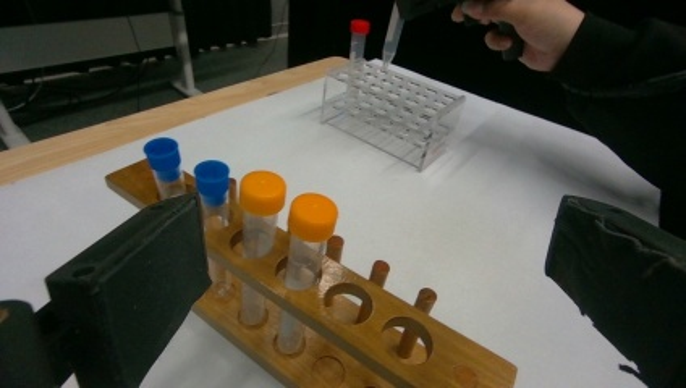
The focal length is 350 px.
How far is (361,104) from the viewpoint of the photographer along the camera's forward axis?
1.388 feet

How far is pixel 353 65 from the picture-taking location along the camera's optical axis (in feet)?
1.44

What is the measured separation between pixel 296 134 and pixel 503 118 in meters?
0.34

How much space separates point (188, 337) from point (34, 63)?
165.2 centimetres

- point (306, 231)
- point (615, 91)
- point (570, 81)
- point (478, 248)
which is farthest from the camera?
point (570, 81)

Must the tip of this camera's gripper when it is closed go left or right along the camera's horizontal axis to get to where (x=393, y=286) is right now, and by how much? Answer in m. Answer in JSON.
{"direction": "right", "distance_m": 0.031}

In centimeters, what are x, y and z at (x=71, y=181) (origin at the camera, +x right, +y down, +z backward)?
(-25.4, -1.2, -32.7)

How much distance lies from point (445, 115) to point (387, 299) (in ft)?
0.91

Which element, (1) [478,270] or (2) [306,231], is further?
(1) [478,270]

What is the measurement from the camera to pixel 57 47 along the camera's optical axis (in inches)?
53.24

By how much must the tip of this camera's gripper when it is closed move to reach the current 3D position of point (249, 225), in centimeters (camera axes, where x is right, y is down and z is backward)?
(-5.3, 0.7, -5.1)

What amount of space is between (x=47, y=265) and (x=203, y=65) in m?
2.17

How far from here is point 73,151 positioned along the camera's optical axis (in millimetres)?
394

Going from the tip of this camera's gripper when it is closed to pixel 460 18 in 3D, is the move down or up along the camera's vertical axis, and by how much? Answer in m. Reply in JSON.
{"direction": "up", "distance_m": 0.199}

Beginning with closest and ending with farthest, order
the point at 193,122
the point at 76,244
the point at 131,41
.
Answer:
the point at 76,244, the point at 193,122, the point at 131,41

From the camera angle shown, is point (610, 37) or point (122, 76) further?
point (122, 76)

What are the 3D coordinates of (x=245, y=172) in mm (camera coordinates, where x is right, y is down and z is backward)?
(-103, -24, -370)

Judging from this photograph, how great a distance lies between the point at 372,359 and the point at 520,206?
0.30 meters

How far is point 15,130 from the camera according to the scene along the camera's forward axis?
1319mm

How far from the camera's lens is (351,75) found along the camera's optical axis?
1.438 ft

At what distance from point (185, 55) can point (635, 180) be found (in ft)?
5.93

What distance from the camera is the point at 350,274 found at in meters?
0.18

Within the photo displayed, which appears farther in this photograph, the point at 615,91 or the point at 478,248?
the point at 615,91

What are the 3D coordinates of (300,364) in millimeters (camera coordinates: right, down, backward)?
(-26, 101, -207)

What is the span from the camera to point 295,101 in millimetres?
519

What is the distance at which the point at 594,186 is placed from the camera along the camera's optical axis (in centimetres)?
42.9

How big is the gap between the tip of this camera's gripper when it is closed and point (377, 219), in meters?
0.23
